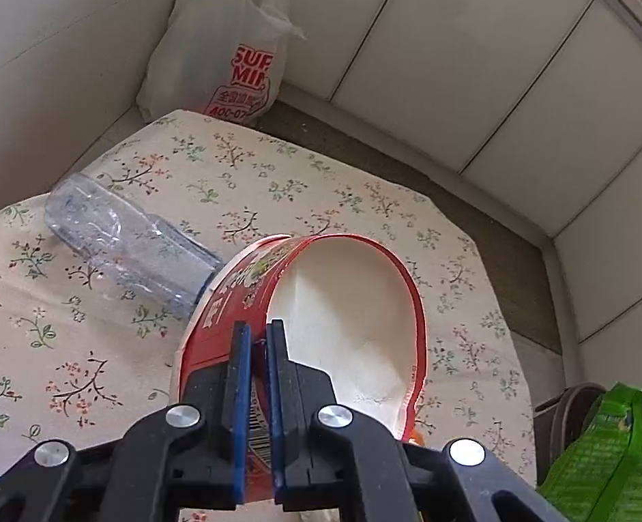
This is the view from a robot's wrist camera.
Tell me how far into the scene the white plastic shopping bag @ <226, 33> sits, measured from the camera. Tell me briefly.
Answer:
Somewhere near 68.8 centimetres.
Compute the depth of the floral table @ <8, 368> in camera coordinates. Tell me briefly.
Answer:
The floral table @ <8, 368> sits about 23.1 centimetres away.
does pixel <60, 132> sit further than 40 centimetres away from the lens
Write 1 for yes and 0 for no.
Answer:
1
